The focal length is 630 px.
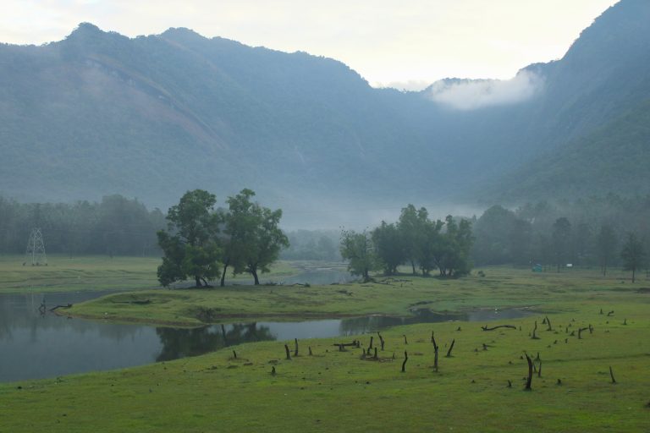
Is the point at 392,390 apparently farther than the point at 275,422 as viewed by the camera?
Yes

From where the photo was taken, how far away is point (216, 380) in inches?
1572

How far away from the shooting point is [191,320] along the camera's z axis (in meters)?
79.3

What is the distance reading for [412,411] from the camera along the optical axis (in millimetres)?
30094

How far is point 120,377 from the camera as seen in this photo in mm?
43000

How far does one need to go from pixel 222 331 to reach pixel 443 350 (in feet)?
109

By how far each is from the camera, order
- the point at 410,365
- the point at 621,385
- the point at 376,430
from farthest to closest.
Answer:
the point at 410,365 → the point at 621,385 → the point at 376,430

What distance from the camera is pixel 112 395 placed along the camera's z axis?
118ft

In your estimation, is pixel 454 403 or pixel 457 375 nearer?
pixel 454 403

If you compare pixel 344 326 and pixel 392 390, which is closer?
pixel 392 390

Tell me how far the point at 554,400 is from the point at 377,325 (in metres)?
47.4

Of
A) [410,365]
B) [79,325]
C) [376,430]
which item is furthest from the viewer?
[79,325]

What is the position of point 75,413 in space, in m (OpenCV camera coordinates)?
(-12.48, 9.89, 31.34)

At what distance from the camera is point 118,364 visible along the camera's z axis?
52375 mm

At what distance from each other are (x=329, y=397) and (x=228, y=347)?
1069 inches

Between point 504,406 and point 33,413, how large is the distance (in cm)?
2350

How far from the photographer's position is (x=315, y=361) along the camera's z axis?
45.8 metres

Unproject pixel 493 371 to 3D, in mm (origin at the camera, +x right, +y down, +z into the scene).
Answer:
(10525, 9730, 39219)

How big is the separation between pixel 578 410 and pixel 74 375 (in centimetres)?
3369

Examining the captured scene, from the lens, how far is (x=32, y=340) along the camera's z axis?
66125 mm

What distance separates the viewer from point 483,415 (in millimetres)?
29000

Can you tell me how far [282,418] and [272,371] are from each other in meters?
11.2

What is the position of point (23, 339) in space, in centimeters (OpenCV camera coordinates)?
(-3223, 1316, 6688)
